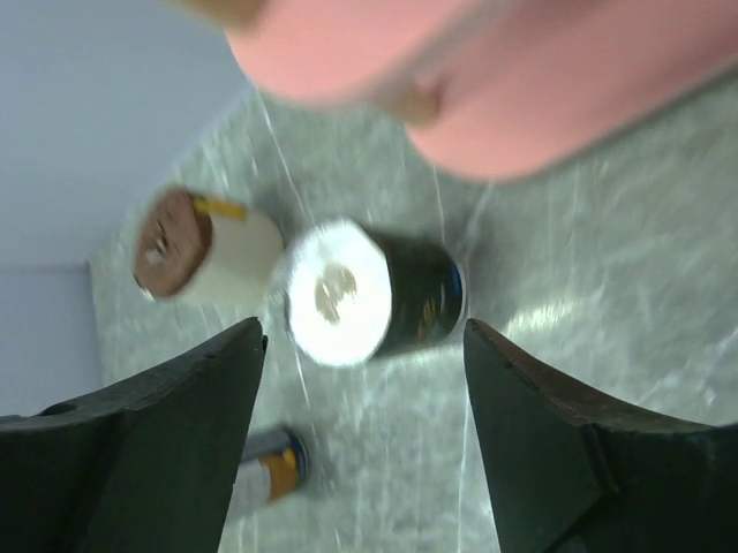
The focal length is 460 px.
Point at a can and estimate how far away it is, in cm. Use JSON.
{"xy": [272, 471], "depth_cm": 42.4}
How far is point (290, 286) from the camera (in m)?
0.33
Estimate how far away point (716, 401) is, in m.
0.26
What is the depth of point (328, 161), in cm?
45.8
